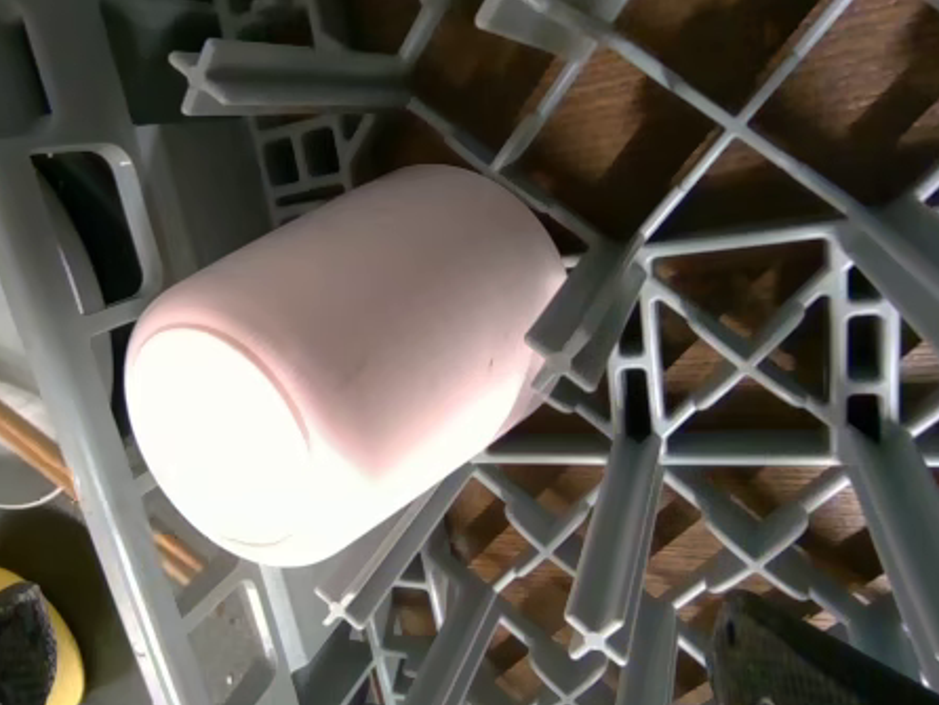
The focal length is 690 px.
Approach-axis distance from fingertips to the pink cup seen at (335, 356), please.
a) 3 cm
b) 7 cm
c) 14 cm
a
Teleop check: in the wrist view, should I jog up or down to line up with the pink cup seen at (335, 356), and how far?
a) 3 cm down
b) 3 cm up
b
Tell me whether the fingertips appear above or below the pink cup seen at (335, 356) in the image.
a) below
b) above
a
